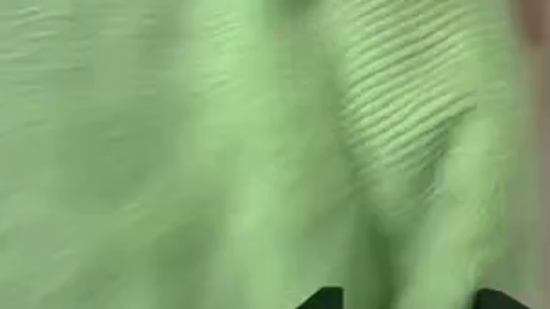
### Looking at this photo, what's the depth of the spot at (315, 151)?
The z-distance from the camera to the spot at (315, 151) is 4.6 in.

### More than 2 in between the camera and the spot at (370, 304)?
yep

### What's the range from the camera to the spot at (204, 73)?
From the lens, the spot at (204, 73) is about 5.0 in away.

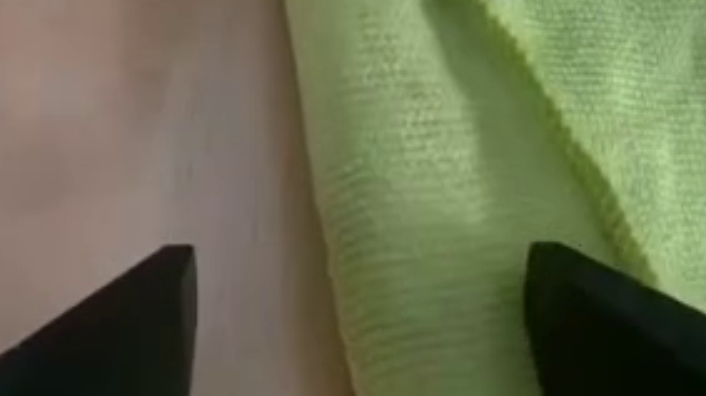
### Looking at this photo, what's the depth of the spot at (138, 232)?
The z-distance from the camera to the spot at (138, 232) is 4.9 in.

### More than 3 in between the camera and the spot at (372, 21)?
yep

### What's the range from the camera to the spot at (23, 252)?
From the lens, the spot at (23, 252) is about 4.6 in away.

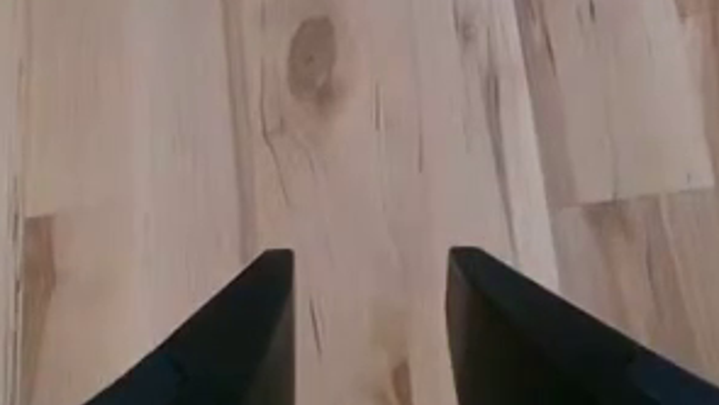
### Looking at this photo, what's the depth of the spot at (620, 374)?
The z-distance from the camera to the spot at (620, 374) is 2.8 in.

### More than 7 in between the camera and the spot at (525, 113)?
yep

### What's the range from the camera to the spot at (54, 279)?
From the lens, the spot at (54, 279) is about 10.3 in away.

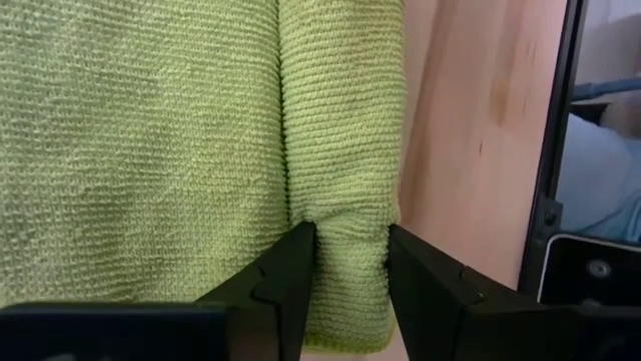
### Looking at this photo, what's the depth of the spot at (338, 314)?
The z-distance from the camera to the spot at (338, 314) is 3.9 in.

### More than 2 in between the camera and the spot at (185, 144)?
yep

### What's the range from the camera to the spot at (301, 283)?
From the lens, the spot at (301, 283) is about 3.1 in away.

